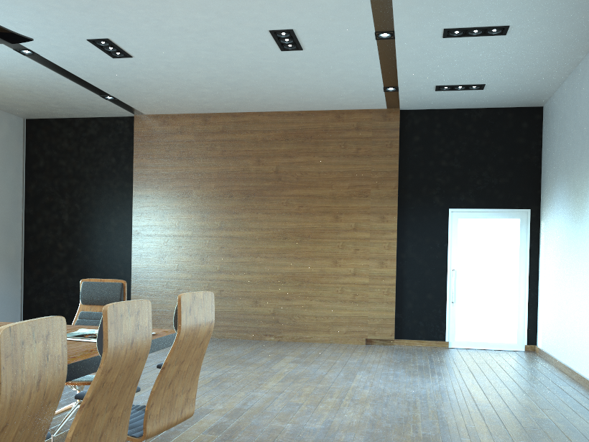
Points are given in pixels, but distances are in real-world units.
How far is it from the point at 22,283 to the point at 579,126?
9172 mm

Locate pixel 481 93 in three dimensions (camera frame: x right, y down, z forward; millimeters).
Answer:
(2627, -1785, 9136)

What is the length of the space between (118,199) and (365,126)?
436 cm

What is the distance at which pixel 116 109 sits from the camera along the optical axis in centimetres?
1055

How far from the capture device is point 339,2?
6113mm

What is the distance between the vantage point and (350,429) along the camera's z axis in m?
4.83

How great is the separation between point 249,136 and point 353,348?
3822mm

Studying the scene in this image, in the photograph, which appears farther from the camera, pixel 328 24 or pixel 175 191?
pixel 175 191

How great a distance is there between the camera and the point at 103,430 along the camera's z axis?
2496 millimetres

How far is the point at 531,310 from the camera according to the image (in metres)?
9.64

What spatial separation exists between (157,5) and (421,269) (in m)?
5.72

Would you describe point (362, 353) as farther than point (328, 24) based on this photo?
Yes

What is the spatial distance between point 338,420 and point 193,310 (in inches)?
92.8

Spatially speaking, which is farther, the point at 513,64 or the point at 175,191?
the point at 175,191

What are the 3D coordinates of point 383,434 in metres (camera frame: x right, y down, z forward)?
(0.67, 1.61, 4.71)

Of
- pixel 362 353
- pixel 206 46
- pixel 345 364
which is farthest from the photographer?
pixel 362 353

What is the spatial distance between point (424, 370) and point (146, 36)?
197 inches

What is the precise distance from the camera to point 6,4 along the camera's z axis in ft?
20.7

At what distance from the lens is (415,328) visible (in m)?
9.92

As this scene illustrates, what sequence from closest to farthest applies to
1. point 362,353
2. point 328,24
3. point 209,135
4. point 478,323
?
1. point 328,24
2. point 362,353
3. point 478,323
4. point 209,135

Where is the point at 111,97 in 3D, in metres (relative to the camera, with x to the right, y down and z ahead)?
(-2.76, -1.86, 9.76)

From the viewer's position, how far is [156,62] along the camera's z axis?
8.01 m

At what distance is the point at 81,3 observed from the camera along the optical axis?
6.25 m
